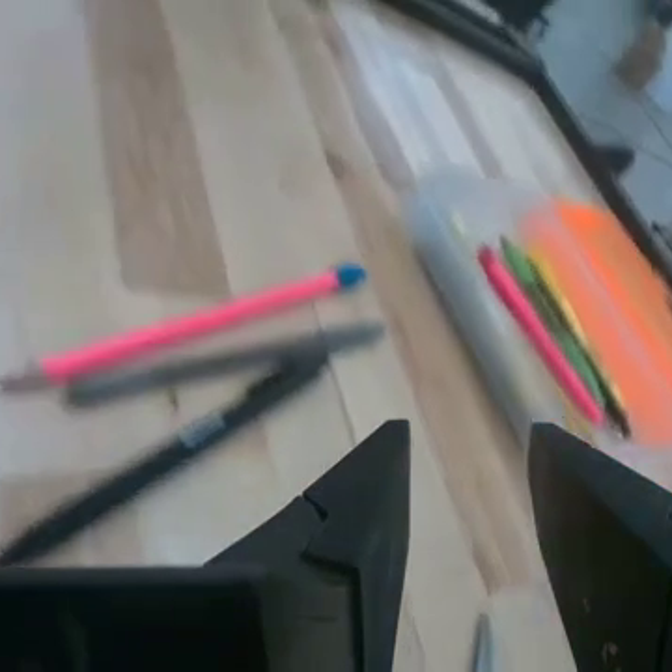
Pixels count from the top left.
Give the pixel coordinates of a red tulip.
not in view
